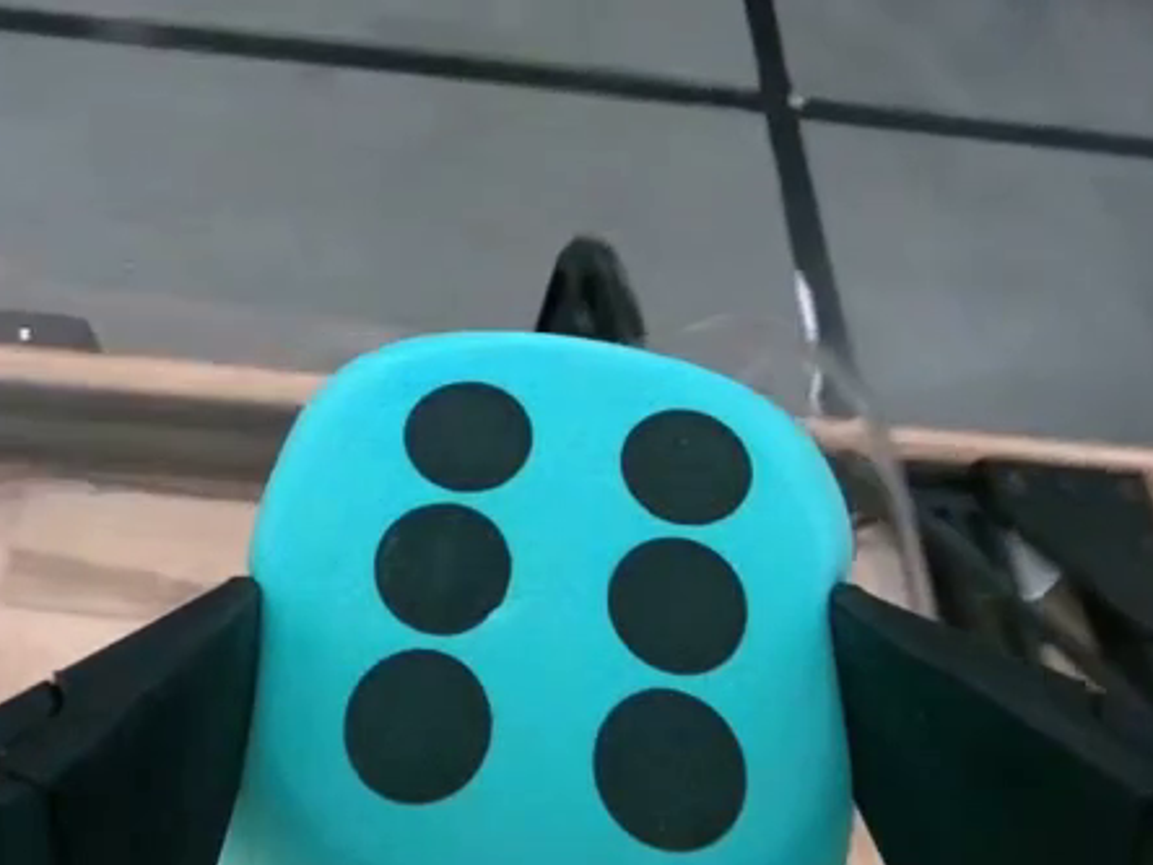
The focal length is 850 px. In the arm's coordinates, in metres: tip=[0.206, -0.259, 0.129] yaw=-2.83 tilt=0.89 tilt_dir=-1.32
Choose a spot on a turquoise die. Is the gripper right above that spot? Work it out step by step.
Turquoise die: at (541, 653)
Going straight down, the gripper lands at: (543, 614)
Gap right in the image ~ -0.002 m
Gap up in the image ~ -0.008 m
Image right, in the arm's axes = (cos(yaw), sin(yaw)) = (cos(-2.83), sin(-2.83)) = (-0.952, -0.307)
Image up, in the arm's axes = (-sin(yaw), cos(yaw)) = (0.307, -0.952)
Move = gap right * image right + gap up * image up = -0.002 * (-0.952, -0.307) + (-0.008) * (0.307, -0.952) = (-0.001, 0.008) m
New position = tip + move = (0.206, -0.259) + (-0.001, 0.008) = (0.205, -0.251) m
Distance to move = sqrt((-0.001)**2 + 0.008**2) = 0.008 m
Lined up (within 0.02 m)? 0.008 < 0.02, so yes
